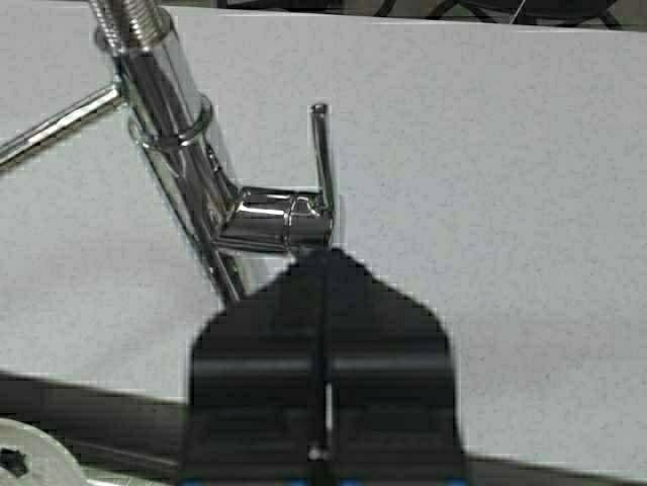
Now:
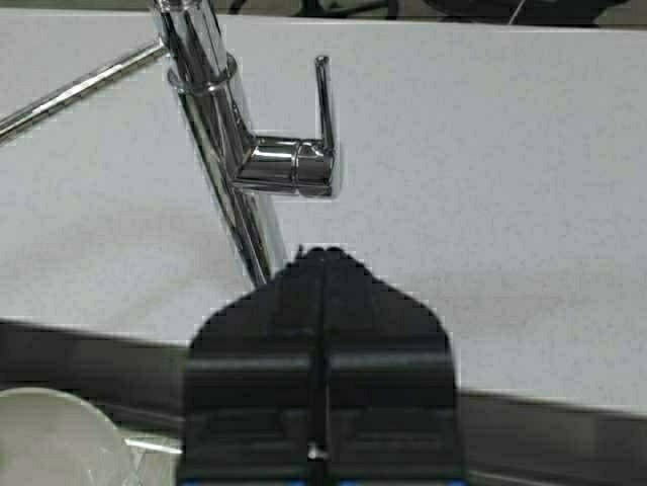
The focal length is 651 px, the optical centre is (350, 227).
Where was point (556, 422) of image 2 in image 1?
out of view
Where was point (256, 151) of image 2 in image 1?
[241, 206]
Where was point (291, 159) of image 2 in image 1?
[283, 216]
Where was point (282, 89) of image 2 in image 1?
[276, 98]
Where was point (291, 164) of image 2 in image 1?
[283, 222]
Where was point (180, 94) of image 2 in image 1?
[145, 150]
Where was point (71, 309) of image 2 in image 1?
[39, 354]
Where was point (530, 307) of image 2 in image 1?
[553, 358]
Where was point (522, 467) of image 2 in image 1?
out of view
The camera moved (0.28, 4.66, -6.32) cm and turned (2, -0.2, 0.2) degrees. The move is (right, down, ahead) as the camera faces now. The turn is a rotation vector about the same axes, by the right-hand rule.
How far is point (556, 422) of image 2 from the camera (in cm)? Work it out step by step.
Match in image 1: out of view, so can't triangulate
Estimated depth ≈ 50.6 cm
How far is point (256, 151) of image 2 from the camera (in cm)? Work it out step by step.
Match in image 1: (241, 206)
Lens distortion: small
With the camera's turn undone = (241, 206) rotated by (-2, 0.2, -0.2) degrees = (243, 229)
Parallax in y = 229 - 151 = 78 px
Pixels from centre = 229 - 227 = 2 px
Depth = (focal length × move down - pixels from centre × move ahead) / parallax = (651 × 4.66 - 2 × (-6.32)) / 78 = (3033.66 - (-12.64)) / 78 = 3046.3 / 78 = 39.1 cm
